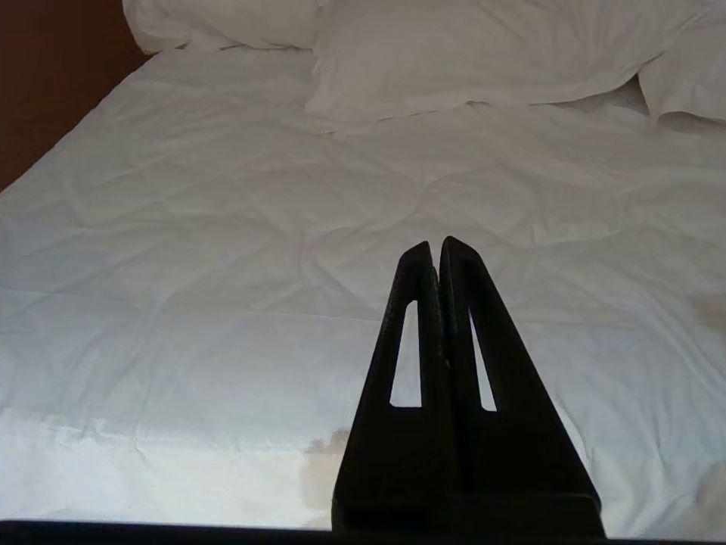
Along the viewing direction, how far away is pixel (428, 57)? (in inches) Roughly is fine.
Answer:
Roughly 35 inches from the viewpoint.
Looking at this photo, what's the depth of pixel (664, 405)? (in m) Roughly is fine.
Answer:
About 0.47 metres.
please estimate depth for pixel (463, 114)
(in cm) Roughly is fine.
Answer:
Around 90 centimetres.
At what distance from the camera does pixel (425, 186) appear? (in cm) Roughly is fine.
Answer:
Estimated at 75 centimetres.
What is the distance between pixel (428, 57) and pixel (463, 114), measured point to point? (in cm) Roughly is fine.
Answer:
Looks like 12 centimetres.
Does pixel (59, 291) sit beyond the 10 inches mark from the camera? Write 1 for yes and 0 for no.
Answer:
1
